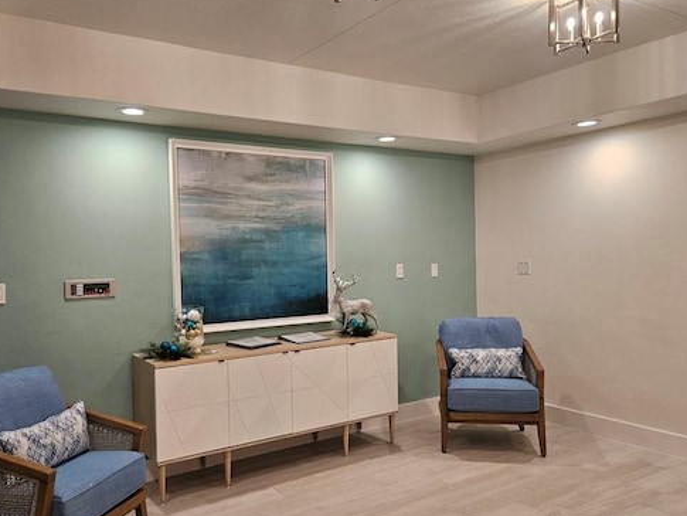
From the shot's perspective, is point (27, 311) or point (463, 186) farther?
point (463, 186)

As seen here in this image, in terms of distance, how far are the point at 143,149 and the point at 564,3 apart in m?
2.47

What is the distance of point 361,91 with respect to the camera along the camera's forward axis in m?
4.01

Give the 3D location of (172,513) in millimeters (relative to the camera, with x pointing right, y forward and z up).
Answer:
(-933, 3078, -1389)

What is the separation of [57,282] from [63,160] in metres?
0.71

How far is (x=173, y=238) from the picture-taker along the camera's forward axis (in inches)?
144

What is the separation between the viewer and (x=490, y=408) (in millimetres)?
3873

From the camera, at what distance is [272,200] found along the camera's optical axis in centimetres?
407

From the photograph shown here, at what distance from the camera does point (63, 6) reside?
264 centimetres

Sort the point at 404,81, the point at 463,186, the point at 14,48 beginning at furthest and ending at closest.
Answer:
the point at 463,186 > the point at 404,81 > the point at 14,48

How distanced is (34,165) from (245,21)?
1435mm

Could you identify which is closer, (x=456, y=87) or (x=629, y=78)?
(x=629, y=78)

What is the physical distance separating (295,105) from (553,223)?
2276 millimetres

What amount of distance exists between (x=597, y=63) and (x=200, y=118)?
2531mm

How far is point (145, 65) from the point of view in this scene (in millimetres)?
3111

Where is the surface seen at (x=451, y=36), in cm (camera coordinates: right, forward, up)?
(60, 328, 124)

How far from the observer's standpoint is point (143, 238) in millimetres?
3536

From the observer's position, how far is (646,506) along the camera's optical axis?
3.17m

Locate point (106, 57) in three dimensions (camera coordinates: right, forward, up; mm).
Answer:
(-1251, 2987, 1059)

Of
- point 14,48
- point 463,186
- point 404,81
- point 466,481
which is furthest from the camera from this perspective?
point 463,186

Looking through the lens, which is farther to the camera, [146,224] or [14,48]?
[146,224]

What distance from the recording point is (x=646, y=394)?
4.08 metres

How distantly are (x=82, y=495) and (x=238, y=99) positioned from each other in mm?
2292
